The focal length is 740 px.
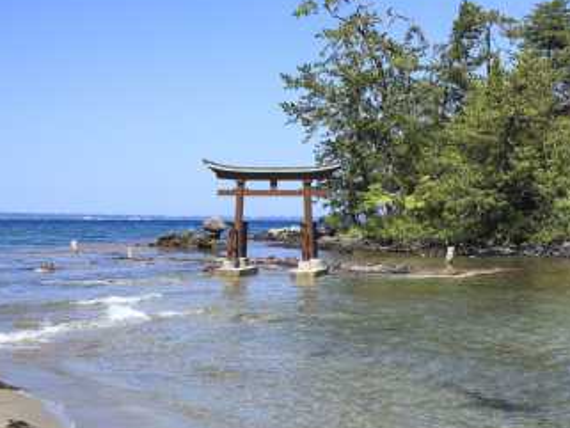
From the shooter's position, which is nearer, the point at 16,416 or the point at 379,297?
the point at 16,416

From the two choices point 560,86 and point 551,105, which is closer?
point 551,105

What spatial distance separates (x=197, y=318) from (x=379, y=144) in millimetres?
35772

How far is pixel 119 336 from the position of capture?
18.0m

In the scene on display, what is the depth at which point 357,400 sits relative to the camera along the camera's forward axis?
1155 centimetres

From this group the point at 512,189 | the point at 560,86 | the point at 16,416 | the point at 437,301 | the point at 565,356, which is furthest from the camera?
the point at 560,86

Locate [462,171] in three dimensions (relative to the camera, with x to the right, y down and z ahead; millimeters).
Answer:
(11349, -2714, 46859)

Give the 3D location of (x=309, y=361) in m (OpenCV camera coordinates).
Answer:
(0.51, 3.00, 14.88)

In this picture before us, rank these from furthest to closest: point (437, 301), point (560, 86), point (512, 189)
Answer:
point (560, 86) → point (512, 189) → point (437, 301)

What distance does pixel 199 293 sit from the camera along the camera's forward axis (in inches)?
1100

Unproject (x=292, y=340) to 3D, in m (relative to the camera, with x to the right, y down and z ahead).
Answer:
(0.17, 3.01, 17.49)

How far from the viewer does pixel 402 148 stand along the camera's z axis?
176 ft

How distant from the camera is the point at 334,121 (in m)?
54.0

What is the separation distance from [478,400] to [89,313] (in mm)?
14025

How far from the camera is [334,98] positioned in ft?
176

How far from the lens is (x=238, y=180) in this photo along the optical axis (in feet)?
118

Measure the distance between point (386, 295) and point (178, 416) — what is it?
55.1 ft

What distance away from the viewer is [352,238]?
187 ft

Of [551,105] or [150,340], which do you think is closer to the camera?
[150,340]

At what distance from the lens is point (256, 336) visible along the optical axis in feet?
59.4

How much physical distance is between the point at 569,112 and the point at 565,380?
52.0 meters

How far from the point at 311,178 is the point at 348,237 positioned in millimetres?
22342

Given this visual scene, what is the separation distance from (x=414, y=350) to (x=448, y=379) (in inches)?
109
